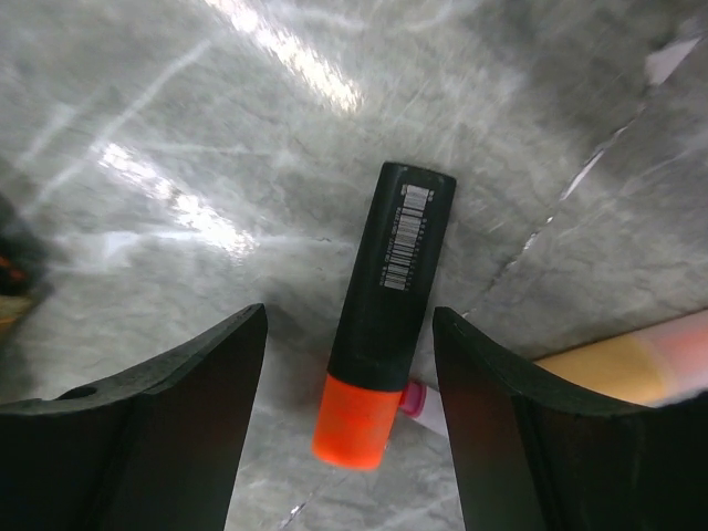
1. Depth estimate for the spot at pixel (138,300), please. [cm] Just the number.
15.3
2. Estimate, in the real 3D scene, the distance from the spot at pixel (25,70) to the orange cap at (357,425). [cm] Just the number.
15.4
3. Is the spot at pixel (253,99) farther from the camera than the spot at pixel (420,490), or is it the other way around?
spot at pixel (420,490)
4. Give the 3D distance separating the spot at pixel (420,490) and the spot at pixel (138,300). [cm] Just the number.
13.1
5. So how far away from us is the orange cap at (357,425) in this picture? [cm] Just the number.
14.5
